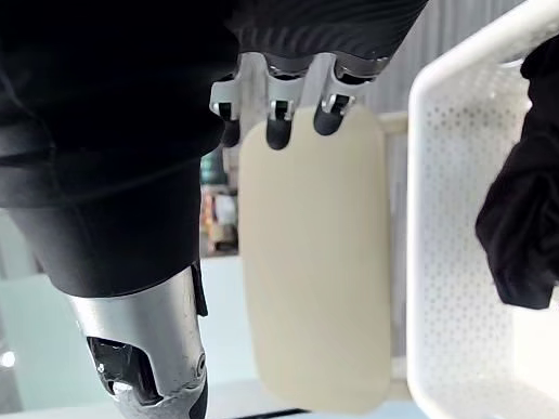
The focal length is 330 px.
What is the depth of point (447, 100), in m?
0.323
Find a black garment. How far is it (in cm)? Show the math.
Pixel: (536, 226)
Edge pixels: (536, 49), (536, 308)
Size in the image = 308 − 49 = 259 px
True size ≈ 22.1 cm
Distance from the camera = focal length × true size / size in the image = 330 × 22.1 / 259 = 28.2 cm
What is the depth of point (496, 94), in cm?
31.0
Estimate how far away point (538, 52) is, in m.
0.253
